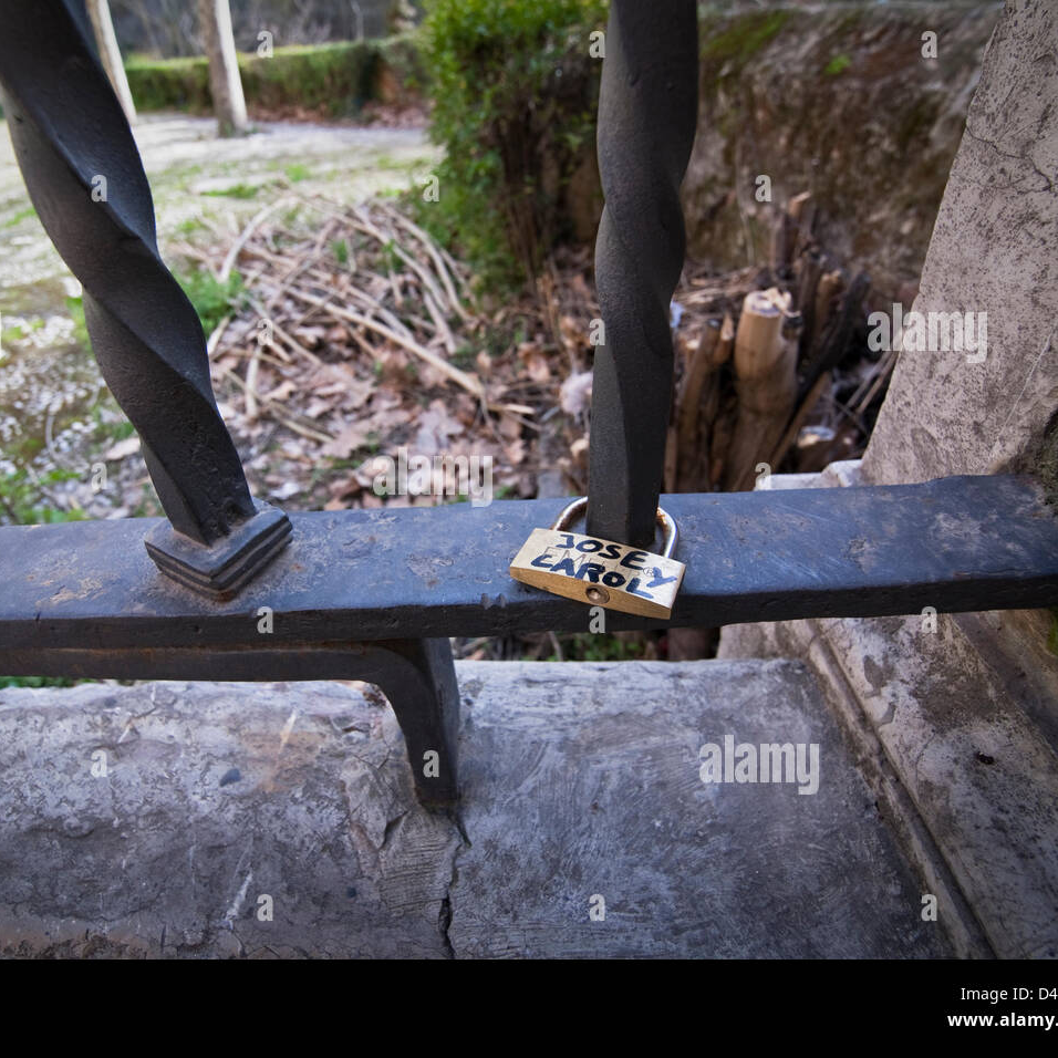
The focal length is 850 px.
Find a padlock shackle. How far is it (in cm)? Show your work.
Pixel: (582, 506)
Edges: (558, 514), (676, 532)
Size in pixels = √((676 − 558)² + (532 − 514)²) = 119 px
Actual size ≈ 3.7 cm
Distance = focal length × actual size / size in pixels = 850 × 3.7 / 119 = 26.4 cm
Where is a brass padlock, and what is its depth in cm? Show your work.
Pixel: (601, 568)
Edges: (518, 551), (682, 582)
Size in pixels = √((682 − 518)² + (582 − 551)²) = 167 px
Actual size ≈ 4.6 cm
Distance = focal length × actual size / size in pixels = 850 × 4.6 / 167 = 23.4 cm
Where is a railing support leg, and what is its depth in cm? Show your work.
Pixel: (424, 713)
Edges: (412, 640), (442, 807)
Size in pixels = √((442 − 412)² + (807 − 640)²) = 170 px
Actual size ≈ 5.9 cm
Distance = focal length × actual size / size in pixels = 850 × 5.9 / 170 = 29.5 cm
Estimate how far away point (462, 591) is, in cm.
24.7
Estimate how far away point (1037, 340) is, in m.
0.254
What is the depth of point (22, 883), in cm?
31.7
